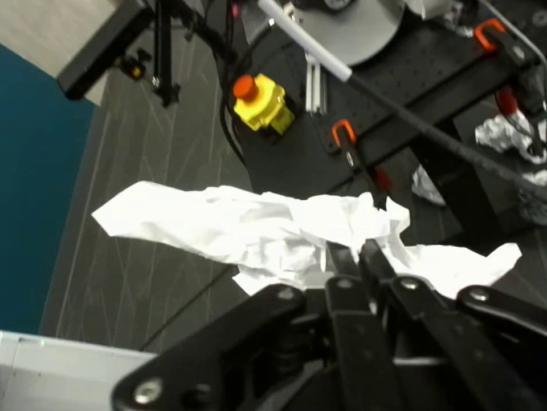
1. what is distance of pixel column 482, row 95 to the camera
~53.8 cm
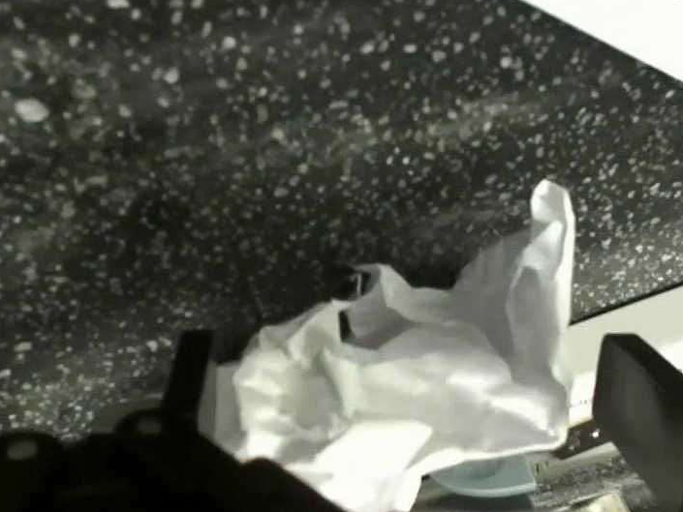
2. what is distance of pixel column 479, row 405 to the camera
~16.9 cm
